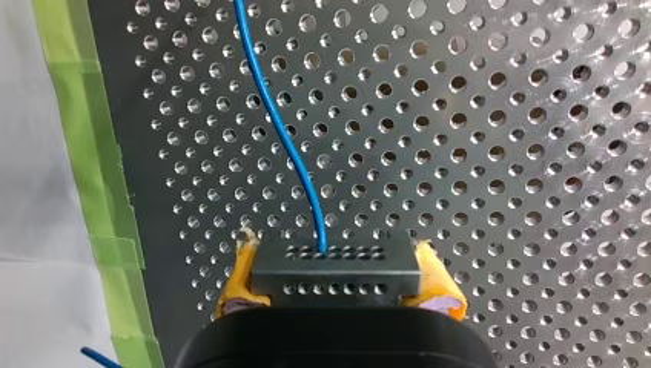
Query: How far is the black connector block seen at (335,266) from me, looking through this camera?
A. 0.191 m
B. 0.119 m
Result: B
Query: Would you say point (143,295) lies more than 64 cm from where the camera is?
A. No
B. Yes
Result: A
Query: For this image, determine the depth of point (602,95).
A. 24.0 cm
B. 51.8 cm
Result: A
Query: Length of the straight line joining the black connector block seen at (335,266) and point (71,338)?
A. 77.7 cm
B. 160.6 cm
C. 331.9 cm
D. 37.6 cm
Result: D
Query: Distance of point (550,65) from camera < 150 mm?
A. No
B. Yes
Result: A
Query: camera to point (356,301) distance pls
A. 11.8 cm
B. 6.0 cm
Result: A
